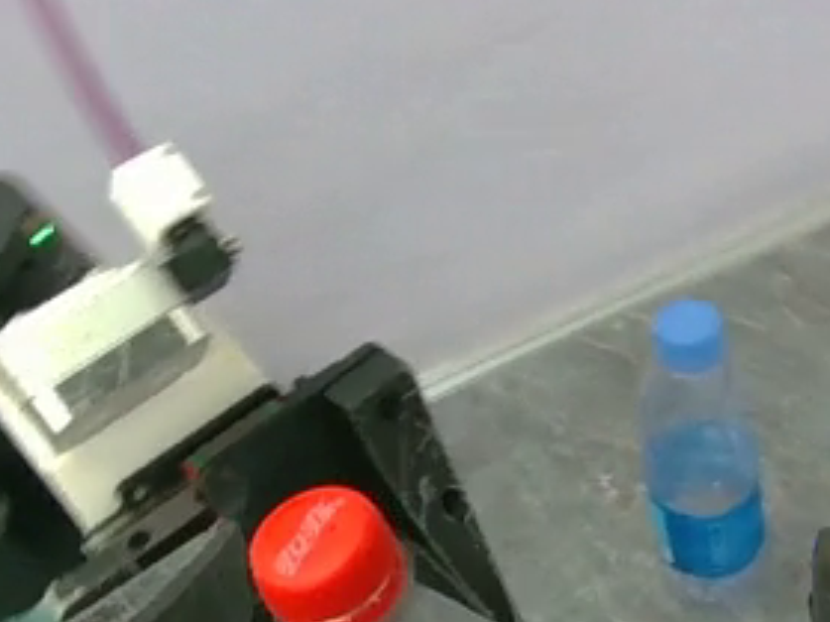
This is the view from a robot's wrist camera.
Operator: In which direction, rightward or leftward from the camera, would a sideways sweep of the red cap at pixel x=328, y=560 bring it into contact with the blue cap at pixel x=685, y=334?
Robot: rightward
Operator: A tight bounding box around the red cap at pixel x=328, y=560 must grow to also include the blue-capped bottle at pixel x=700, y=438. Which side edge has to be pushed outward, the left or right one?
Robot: right
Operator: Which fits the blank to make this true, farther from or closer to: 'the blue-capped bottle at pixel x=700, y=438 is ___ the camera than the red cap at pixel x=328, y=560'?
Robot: farther from
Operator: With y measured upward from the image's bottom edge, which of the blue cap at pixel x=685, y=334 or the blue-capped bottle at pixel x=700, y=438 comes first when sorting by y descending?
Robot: the blue cap
